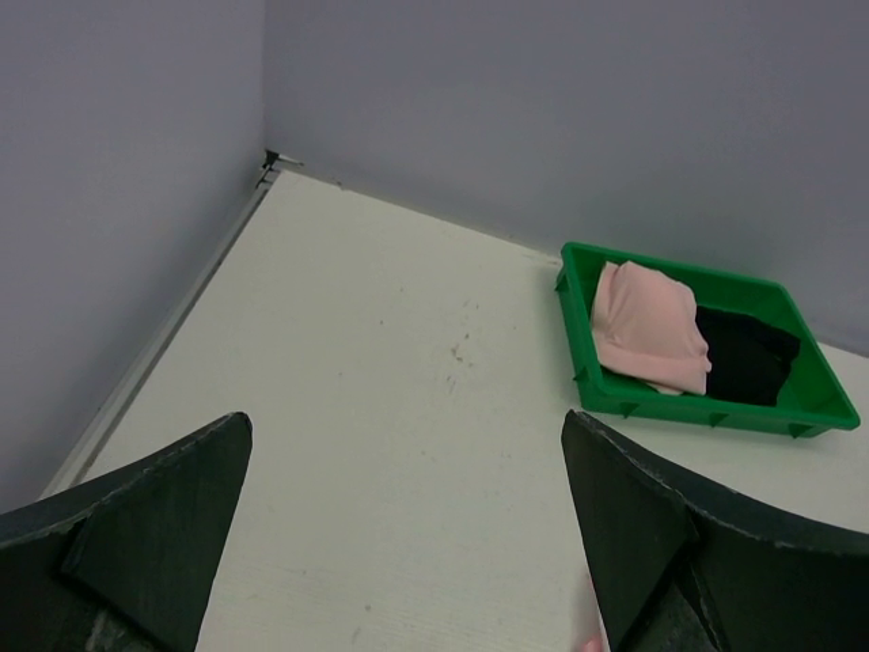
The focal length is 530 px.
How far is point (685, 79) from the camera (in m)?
0.63
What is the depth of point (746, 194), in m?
0.72
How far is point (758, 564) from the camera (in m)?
0.06
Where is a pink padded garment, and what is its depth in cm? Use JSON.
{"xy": [649, 340], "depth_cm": 67.9}
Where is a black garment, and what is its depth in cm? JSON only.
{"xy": [752, 353], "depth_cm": 70.8}
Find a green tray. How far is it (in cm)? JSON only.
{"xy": [812, 406], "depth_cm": 70.9}
